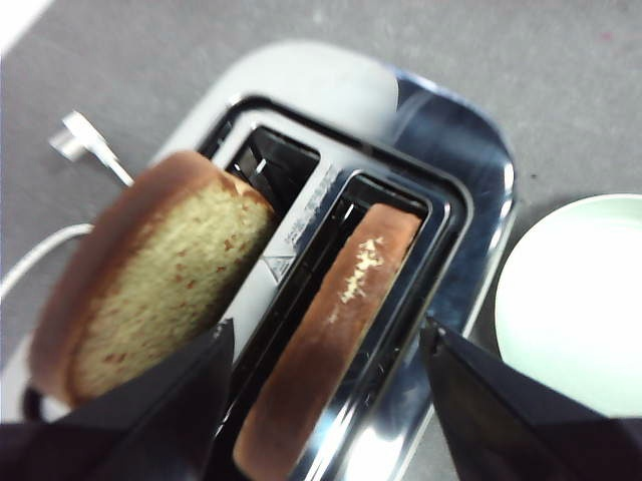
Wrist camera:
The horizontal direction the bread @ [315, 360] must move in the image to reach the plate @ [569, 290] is right.
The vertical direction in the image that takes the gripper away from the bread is up.
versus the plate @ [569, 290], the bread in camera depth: closer
